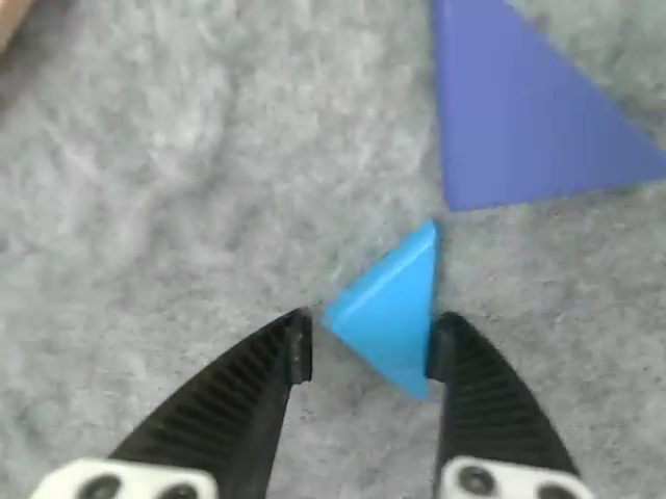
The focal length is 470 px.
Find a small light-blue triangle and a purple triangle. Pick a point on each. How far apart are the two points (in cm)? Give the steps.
Small light-blue triangle: at (389, 307), depth ≈ 11.0 cm
Purple triangle: at (519, 125), depth ≈ 9.1 cm
Gap in the image plane ≈ 4.4 cm
Depth gap = 11.0 - 9.1 = 1.9 cm
Total distance = √(gap in the image plane² + depth gap²) = √(4.4² + 1.9²) = 4.8 cm
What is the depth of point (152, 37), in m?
0.089
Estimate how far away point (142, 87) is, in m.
0.092
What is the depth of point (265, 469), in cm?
9.8
